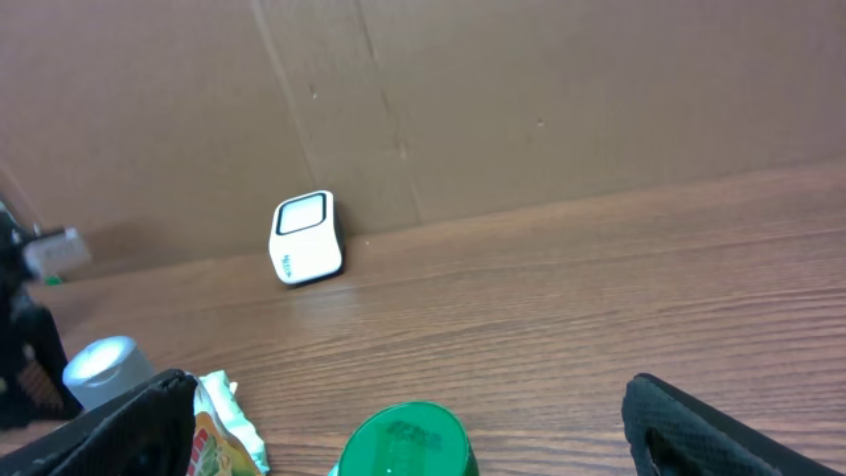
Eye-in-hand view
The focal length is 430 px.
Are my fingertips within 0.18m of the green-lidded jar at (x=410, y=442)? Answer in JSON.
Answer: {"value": true}
